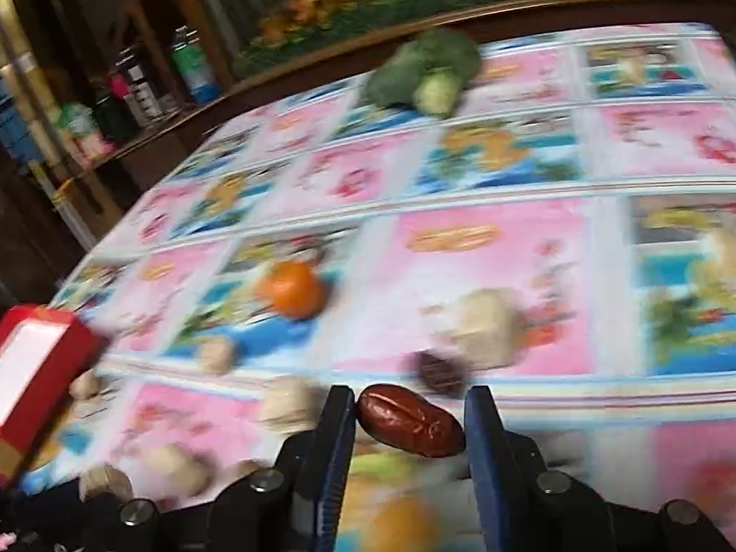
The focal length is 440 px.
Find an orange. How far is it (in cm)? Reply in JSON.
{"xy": [290, 288], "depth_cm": 23.1}
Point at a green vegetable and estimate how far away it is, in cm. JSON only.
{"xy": [437, 96], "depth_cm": 39.2}
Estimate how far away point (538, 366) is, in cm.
17.5
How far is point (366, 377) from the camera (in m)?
0.200
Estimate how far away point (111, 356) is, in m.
0.293
